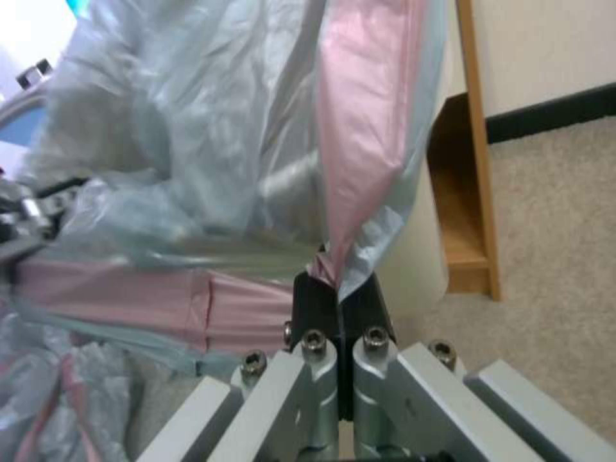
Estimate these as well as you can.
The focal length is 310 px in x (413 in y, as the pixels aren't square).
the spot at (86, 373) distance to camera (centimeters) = 64.4
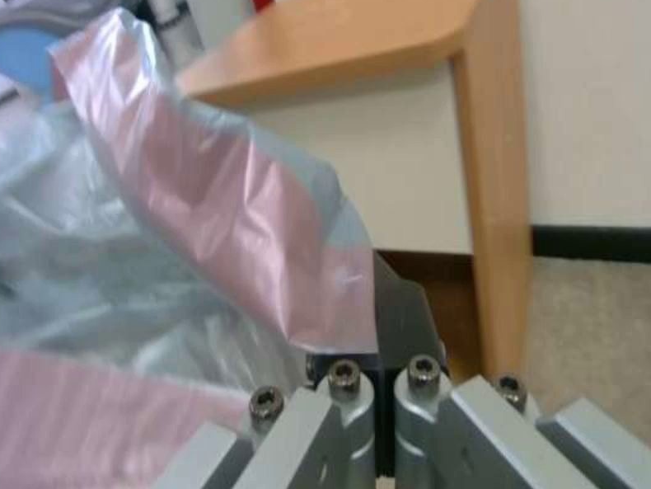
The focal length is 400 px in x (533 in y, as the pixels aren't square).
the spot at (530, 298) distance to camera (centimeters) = 68.3
